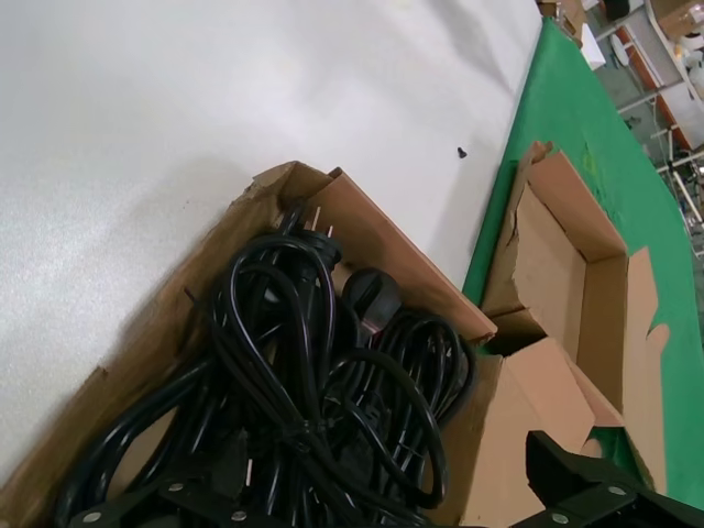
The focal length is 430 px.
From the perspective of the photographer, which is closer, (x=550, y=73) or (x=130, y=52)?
(x=130, y=52)

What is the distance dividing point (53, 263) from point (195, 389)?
9.2 cm

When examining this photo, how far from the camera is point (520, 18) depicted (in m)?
0.710

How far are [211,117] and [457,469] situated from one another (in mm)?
287

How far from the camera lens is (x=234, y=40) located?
315 mm

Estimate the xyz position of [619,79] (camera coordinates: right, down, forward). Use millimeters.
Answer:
(2562, -1805, 4113)

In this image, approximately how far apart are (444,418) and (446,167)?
26.0 cm

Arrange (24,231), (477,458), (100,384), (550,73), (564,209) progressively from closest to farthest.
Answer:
(100,384) → (24,231) → (477,458) → (564,209) → (550,73)

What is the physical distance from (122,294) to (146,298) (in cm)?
1.2

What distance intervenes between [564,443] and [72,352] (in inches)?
15.90

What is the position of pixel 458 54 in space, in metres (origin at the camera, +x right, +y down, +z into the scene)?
(0.129, -0.264, 0.532)

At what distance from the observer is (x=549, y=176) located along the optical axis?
1.683 feet

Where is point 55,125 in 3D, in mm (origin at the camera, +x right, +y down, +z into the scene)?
(-157, -74, 223)

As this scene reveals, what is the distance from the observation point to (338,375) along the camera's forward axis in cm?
24.1

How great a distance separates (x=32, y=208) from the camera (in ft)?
0.680

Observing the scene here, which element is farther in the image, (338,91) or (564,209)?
(564,209)

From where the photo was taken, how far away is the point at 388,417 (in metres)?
0.270

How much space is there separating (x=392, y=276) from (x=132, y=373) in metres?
0.177

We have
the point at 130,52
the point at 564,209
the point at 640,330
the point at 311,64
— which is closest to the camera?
the point at 130,52

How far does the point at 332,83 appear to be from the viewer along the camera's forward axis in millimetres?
370

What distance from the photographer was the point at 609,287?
1.743ft

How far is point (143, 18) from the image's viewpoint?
10.73 inches

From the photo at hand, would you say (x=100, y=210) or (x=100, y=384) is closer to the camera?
(x=100, y=384)
